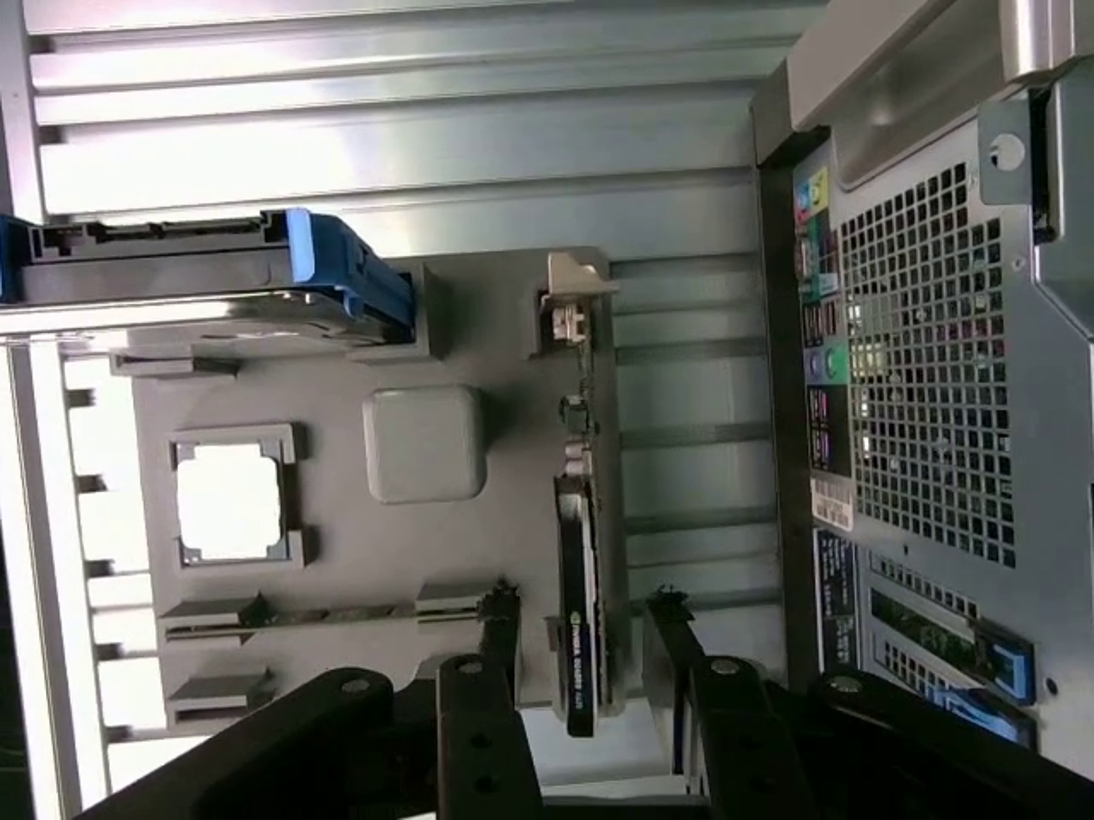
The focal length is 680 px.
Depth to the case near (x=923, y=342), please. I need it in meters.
The camera is 0.208 meters from the case near (x=923, y=342).
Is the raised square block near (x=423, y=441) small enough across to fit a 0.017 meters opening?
no
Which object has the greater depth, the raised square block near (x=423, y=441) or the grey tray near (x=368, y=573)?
That would be the grey tray.
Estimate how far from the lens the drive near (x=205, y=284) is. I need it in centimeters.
It's 15.5 centimeters away.
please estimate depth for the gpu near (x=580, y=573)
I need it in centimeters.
Somewhere near 23.5 centimeters.
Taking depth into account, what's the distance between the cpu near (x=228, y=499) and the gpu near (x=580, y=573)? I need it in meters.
Somewhere around 0.161 meters.
